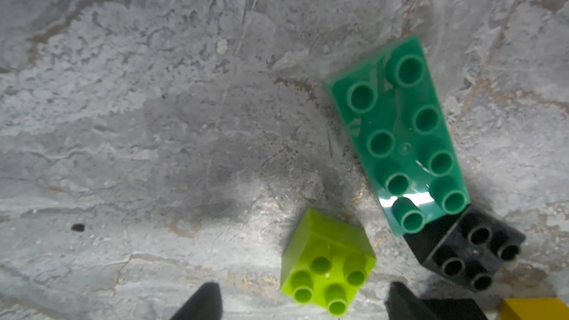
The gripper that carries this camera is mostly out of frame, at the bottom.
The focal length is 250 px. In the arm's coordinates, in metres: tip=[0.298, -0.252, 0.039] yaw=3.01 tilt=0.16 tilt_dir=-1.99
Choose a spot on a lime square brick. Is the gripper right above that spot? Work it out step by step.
Lime square brick: at (327, 265)
Going straight down, the gripper lands at: (303, 281)
Gap right in the image ≈ 0.010 m
Gap up in the image ≈ 0.008 m
Image right, in the arm's axes = (cos(yaw), sin(yaw)) = (cos(3.01), sin(3.01)) = (-0.991, 0.131)
Image up, in the arm's axes = (-sin(yaw), cos(yaw)) = (-0.131, -0.991)
Move = gap right · image right + gap up · image up = 0.010 · (-0.991, 0.131) + 0.008 · (-0.131, -0.991) = (-0.011, -0.007) m
Target = tip + move = (0.298, -0.252) + (-0.011, -0.007) = (0.287, -0.259) m
Distance to move = √((-0.011)² + (-0.007)²) = 0.013 m
Lined up (within 0.02 m)? 0.013 < 0.02, so yes
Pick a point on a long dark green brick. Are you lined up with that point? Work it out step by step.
Long dark green brick: at (401, 132)
Going straight down, the gripper lands at: (303, 281)
Gap right in the image ≈ 0.035 m
Gap up in the image ≈ 0.059 m
Image right, in the arm's axes = (cos(yaw), sin(yaw)) = (cos(3.01), sin(3.01)) = (-0.991, 0.131)
Image up, in the arm's axes = (-sin(yaw), cos(yaw)) = (-0.131, -0.991)
Move = gap right · image right + gap up · image up = 0.035 · (-0.991, 0.131) + 0.059 · (-0.131, -0.991) = (-0.042, -0.054) m
Target = tip + move = (0.298, -0.252) + (-0.042, -0.054) = (0.256, -0.306) m
Distance to move = √((-0.042)² + (-0.054)²) = 0.068 m
Lined up (within 0.02 m)? 0.068 ≥ 0.02, so no
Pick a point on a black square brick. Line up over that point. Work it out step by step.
Black square brick: at (469, 255)
Going straight down, the gripper lands at: (303, 281)
Gap right in the image ≈ 0.069 m
Gap up in the image ≈ 0.009 m
Image right, in the arm's axes = (cos(yaw), sin(yaw)) = (cos(3.01), sin(3.01)) = (-0.991, 0.131)
Image up, in the arm's axes = (-sin(yaw), cos(yaw)) = (-0.131, -0.991)
Move = gap right · image right + gap up · image up = 0.069 · (-0.991, 0.131) + 0.009 · (-0.131, -0.991) = (-0.070, 0.000) m
Target = tip + move = (0.298, -0.252) + (-0.070, 0.000) = (0.228, -0.252) m
Distance to move = √((-0.070)² + 0.000²) = 0.070 m
Already lined up (within 0.02 m)? 0.070 ≥ 0.02, so no
